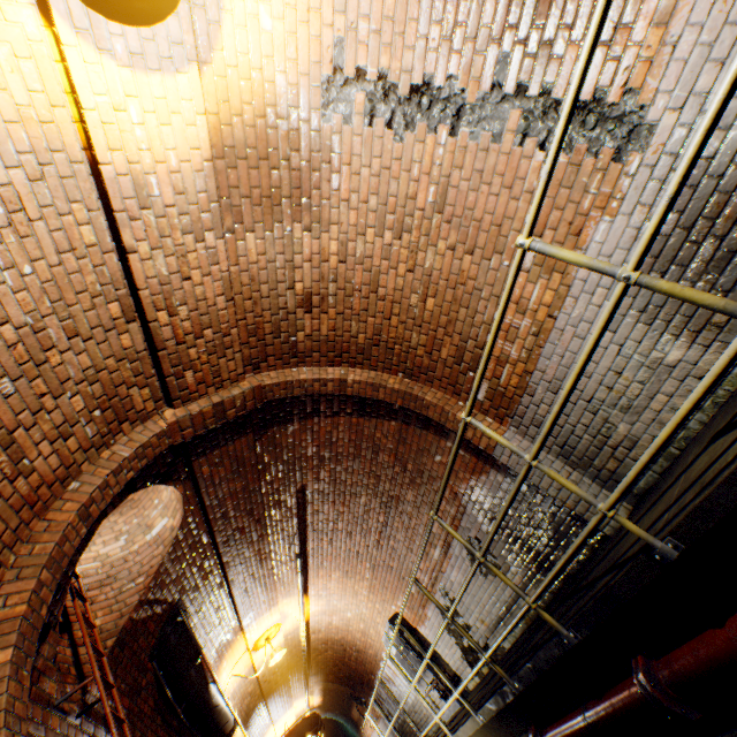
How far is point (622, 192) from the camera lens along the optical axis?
8.66 feet

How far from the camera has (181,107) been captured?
2.70 metres

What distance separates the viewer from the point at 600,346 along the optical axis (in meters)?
3.13

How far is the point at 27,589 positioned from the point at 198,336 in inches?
88.7

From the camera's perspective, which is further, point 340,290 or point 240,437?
point 240,437

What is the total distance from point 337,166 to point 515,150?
154 cm

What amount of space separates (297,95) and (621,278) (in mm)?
2918

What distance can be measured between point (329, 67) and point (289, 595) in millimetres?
9493

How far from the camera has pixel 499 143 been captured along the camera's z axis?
3023 millimetres

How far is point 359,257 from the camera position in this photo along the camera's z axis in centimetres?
394

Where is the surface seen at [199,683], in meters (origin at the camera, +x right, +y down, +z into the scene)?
(-2.34, 4.37, 5.11)

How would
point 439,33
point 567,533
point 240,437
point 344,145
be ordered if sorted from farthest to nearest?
point 240,437
point 567,533
point 344,145
point 439,33

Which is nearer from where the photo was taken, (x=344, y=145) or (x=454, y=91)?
(x=454, y=91)

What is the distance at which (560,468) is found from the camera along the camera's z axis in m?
3.75

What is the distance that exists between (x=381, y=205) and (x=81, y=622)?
15.7 feet

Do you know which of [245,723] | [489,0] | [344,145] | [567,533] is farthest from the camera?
[245,723]

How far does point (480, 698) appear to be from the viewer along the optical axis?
4699mm

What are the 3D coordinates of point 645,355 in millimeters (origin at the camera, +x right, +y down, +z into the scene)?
(2192, -105, 2916)

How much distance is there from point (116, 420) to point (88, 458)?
0.39m

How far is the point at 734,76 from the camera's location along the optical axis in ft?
3.95

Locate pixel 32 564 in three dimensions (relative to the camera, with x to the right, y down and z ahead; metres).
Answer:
(-2.40, 1.40, 2.63)

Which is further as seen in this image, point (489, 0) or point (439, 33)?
point (439, 33)

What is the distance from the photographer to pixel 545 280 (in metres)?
3.24
